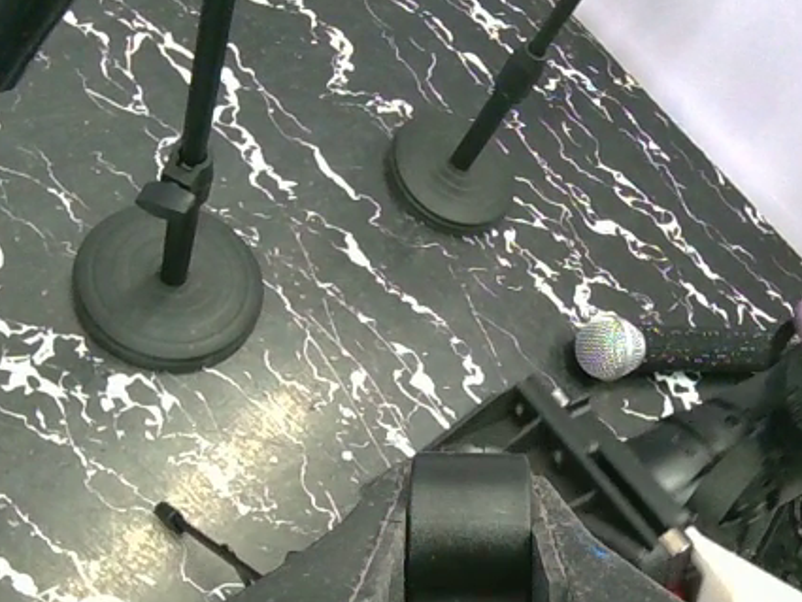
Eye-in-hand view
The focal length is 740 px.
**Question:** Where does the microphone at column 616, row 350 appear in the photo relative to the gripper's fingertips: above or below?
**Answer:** above

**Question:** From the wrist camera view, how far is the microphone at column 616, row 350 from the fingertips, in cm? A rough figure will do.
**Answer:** 44

